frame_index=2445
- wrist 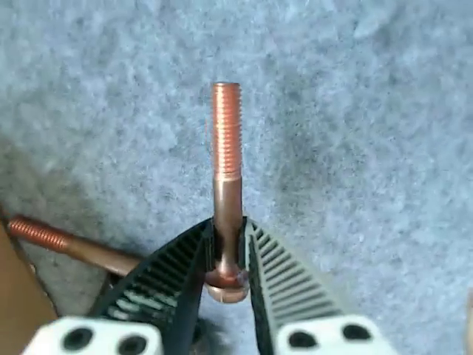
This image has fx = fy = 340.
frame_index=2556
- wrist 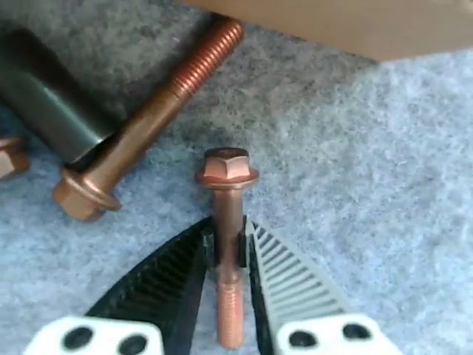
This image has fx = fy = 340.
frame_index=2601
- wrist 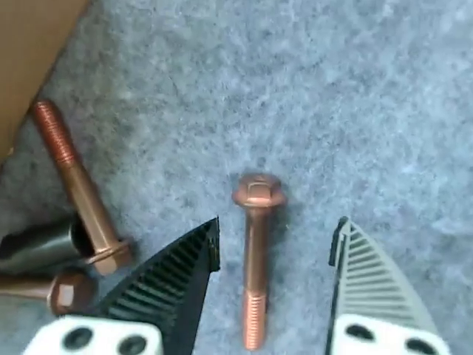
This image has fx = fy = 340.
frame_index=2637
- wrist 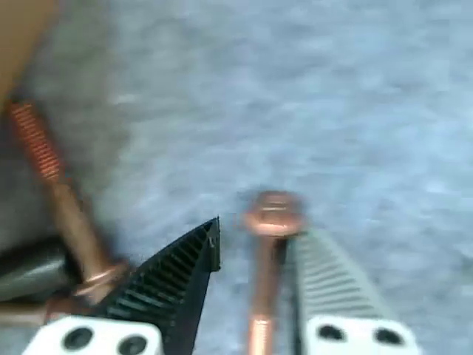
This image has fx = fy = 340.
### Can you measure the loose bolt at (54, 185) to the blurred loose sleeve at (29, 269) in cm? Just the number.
2.9

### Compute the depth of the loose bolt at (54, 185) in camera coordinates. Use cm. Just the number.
10.3

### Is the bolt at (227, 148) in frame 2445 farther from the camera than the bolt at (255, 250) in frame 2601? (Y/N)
N.

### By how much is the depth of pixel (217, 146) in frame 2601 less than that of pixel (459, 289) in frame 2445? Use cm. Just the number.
2.8

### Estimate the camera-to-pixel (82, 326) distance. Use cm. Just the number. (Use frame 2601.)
7.4

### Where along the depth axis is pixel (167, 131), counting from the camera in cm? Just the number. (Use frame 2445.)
13.0

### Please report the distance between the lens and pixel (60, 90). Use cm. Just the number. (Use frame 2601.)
12.4

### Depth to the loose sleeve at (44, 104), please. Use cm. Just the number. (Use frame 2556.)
8.7

